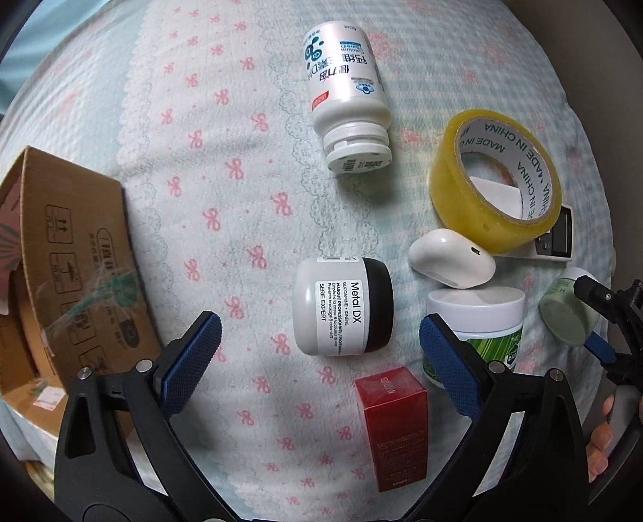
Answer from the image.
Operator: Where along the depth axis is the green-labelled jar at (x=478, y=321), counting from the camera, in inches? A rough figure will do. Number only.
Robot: 4
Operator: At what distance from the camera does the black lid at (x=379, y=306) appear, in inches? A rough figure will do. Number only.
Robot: 4
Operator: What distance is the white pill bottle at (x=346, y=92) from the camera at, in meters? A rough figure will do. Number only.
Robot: 0.12
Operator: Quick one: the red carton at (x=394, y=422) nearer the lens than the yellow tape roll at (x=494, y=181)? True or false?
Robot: true
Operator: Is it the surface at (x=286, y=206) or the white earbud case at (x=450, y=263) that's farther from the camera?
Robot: surface at (x=286, y=206)
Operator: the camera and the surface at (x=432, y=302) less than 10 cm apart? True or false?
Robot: false
